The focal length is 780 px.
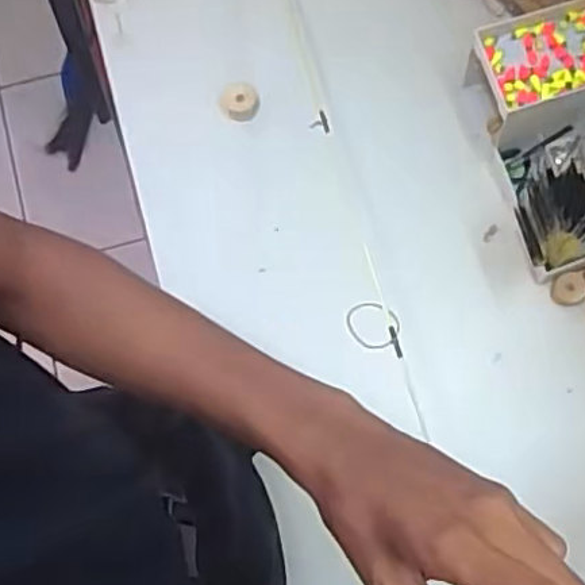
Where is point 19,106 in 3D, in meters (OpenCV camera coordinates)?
(-0.540, -0.368, 1.612)

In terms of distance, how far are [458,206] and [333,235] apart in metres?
0.13

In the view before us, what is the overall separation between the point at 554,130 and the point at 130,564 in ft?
1.86

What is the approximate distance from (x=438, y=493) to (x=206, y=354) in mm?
144

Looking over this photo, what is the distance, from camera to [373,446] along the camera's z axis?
1.218ft

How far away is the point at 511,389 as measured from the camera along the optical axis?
0.74 metres

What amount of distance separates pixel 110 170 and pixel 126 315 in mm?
1197

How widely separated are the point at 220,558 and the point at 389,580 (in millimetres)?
202

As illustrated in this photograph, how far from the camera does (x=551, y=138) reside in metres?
0.75

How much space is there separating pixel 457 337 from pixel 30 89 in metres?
1.18

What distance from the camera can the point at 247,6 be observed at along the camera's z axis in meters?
0.86

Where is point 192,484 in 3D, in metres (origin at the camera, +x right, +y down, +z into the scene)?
(-0.065, 0.127, 0.511)

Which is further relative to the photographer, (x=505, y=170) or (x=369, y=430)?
(x=505, y=170)

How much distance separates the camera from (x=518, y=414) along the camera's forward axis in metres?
0.73

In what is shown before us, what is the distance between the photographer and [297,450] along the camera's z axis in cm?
37.2

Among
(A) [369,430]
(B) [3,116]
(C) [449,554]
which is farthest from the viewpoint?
(B) [3,116]

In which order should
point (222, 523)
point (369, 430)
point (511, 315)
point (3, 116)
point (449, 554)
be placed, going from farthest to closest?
point (3, 116) → point (511, 315) → point (222, 523) → point (369, 430) → point (449, 554)

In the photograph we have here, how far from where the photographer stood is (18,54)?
1.82 m

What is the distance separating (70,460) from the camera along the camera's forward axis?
0.39 meters

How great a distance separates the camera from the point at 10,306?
1.482 ft

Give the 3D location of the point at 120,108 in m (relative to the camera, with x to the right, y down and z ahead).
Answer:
(-0.185, -0.199, 0.875)

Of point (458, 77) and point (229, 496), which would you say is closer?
point (229, 496)

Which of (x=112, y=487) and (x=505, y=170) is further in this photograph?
(x=505, y=170)
